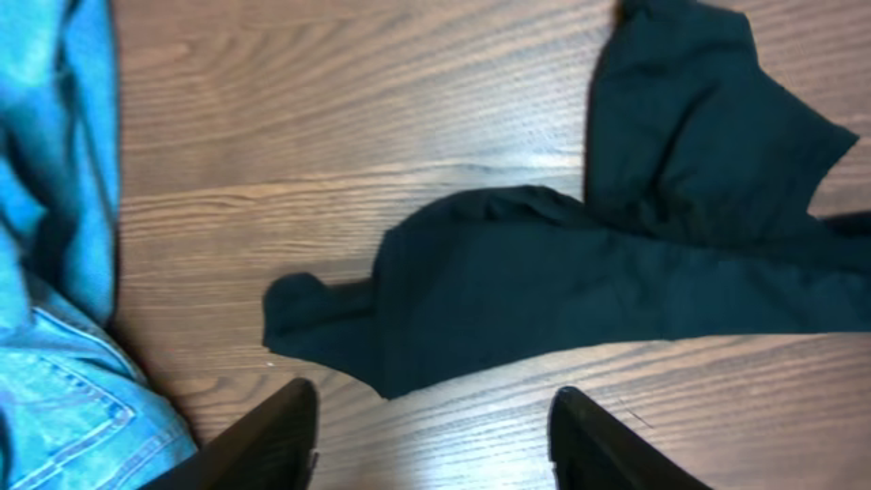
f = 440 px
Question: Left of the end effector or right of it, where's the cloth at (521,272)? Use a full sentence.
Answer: Relative to the end effector, the cloth at (521,272) falls on the right.

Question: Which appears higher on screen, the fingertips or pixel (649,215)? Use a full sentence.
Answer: In the image, pixel (649,215) appears higher than the fingertips.

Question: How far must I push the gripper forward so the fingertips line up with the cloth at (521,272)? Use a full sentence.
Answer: Only counting the approach direction, the cloth at (521,272) is forward of the fingertip plane by 23.5 cm.

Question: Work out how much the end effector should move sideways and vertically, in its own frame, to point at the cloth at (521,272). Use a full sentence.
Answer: To center the cloth at (521,272) on the tool axis, the gripper moves 6.7 cm right and 10.1 cm down.

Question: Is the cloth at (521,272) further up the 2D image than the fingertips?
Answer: Yes.

